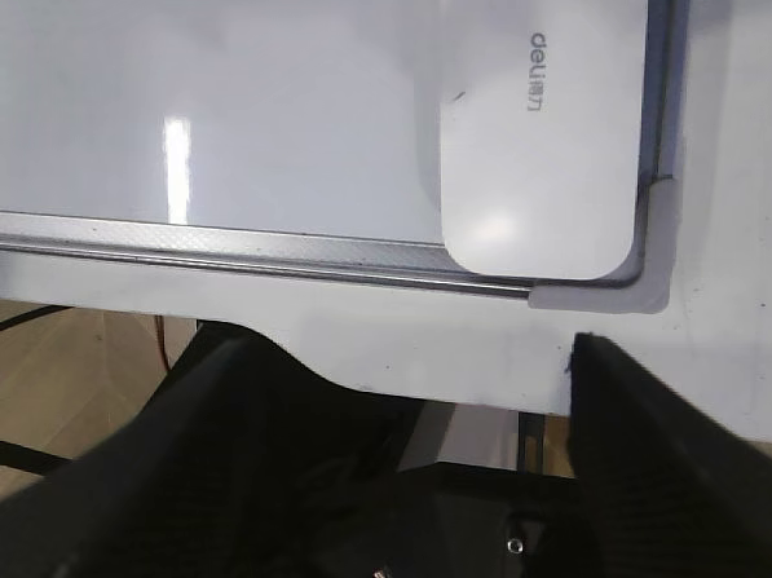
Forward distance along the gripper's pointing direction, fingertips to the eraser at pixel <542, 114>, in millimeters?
Approx. 92 mm
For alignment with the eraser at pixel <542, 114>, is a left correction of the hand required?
No
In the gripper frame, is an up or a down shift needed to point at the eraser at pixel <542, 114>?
Up
